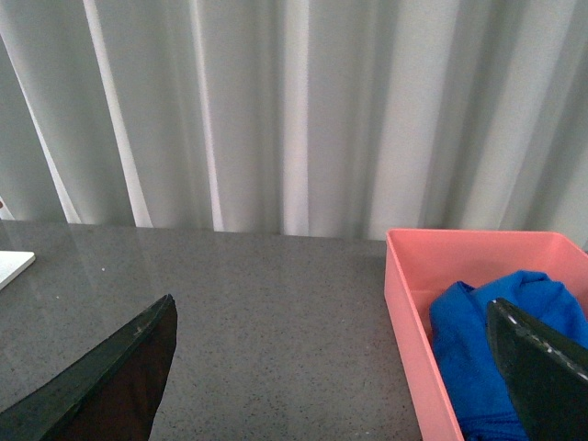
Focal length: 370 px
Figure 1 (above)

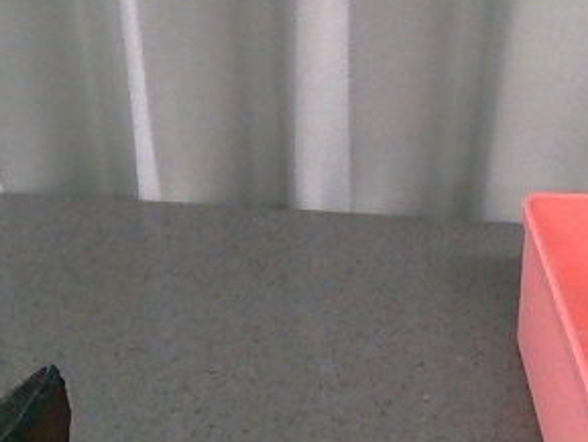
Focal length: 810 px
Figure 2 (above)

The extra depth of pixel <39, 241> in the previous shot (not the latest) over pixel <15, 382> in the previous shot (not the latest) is 26.7 centimeters.
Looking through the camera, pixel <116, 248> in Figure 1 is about 65.6 centimeters away.
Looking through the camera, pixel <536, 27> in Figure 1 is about 48.5 centimeters away.
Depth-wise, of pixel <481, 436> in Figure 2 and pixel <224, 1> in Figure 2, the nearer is pixel <481, 436> in Figure 2.
